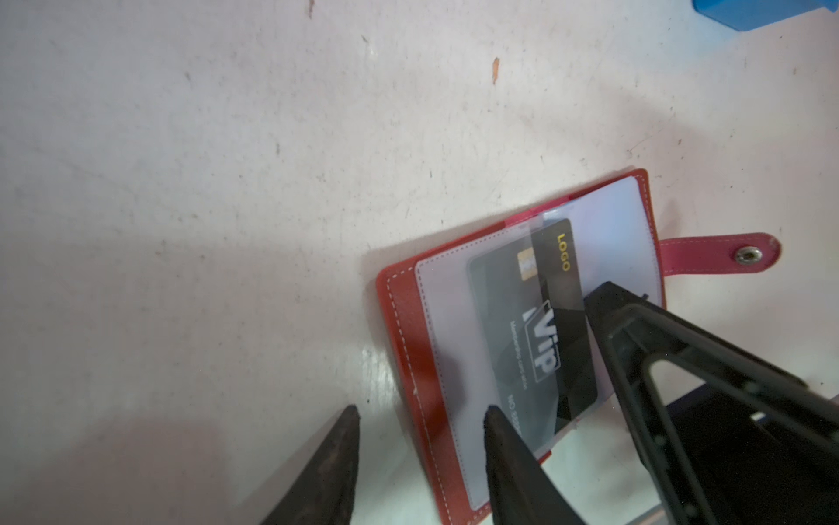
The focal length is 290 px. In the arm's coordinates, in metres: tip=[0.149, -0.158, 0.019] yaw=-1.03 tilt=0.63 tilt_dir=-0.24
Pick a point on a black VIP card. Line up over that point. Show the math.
Black VIP card: pixel (522, 278)
Going straight down, the gripper lands at: (414, 422)
Gap right in the picture: about 0.045 m
Gap up in the picture: about 0.043 m
Picture right, in the arm's axes = (cos(yaw), sin(yaw)) = (cos(-1.03), sin(-1.03)) = (0.515, -0.857)
Picture up, in the arm's axes = (-sin(yaw), cos(yaw)) = (0.857, 0.515)
Move = gap right * picture right + gap up * picture up = 0.045 * (0.515, -0.857) + 0.043 * (0.857, 0.515) = (0.060, -0.016) m
Target = tip + move = (0.149, -0.158) + (0.060, -0.016) = (0.209, -0.174) m
Length of the move = sqrt(0.060^2 + (-0.016)^2) = 0.062 m
Lined up before moving (within 0.02 m)? 0.062 >= 0.02, so no
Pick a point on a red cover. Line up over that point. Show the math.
Red cover: pixel (700, 254)
Going straight down, the gripper lands at: (414, 422)
Gap right in the picture: about 0.151 m
Gap up in the picture: about 0.051 m
Picture right, in the arm's axes = (cos(yaw), sin(yaw)) = (cos(-1.03), sin(-1.03)) = (0.515, -0.857)
Picture up, in the arm's axes = (-sin(yaw), cos(yaw)) = (0.857, 0.515)
Move = gap right * picture right + gap up * picture up = 0.151 * (0.515, -0.857) + 0.051 * (0.857, 0.515) = (0.121, -0.103) m
Target = tip + move = (0.149, -0.158) + (0.121, -0.103) = (0.270, -0.261) m
Length of the move = sqrt(0.121^2 + (-0.103)^2) = 0.159 m
Lined up before moving (within 0.02 m)? 0.159 >= 0.02, so no
